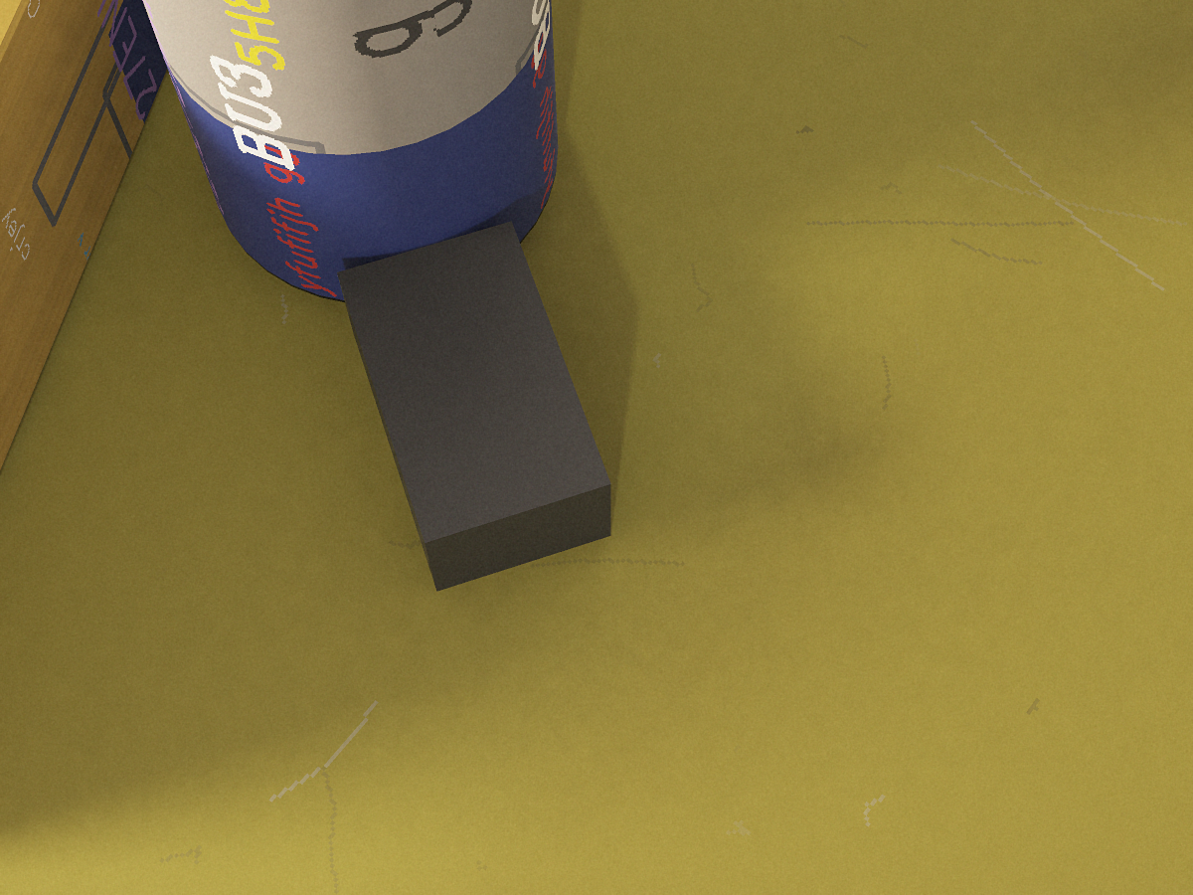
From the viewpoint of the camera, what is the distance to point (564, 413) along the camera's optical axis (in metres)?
0.30

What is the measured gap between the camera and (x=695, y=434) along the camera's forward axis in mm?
321

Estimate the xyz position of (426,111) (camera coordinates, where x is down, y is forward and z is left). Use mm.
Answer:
(-52, 279, 27)

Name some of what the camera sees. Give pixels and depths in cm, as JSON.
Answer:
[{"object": "block", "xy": [477, 405], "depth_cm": 29.9}]

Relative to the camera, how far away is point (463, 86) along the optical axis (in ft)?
0.92

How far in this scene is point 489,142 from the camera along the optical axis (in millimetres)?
297

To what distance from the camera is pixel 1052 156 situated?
34.6 cm

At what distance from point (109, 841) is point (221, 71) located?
0.12 metres

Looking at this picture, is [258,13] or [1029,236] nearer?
[258,13]

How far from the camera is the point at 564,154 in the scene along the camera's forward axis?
347mm

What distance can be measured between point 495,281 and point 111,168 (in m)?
0.08

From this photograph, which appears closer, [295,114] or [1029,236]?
[295,114]

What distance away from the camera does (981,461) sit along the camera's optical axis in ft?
1.04

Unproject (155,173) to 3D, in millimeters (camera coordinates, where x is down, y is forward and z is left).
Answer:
(-53, 345, 85)

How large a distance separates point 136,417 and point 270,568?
0.04m

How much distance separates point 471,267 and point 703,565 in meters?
0.07

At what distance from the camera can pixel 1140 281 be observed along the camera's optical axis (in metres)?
0.33

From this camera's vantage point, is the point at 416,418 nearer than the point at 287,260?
Yes
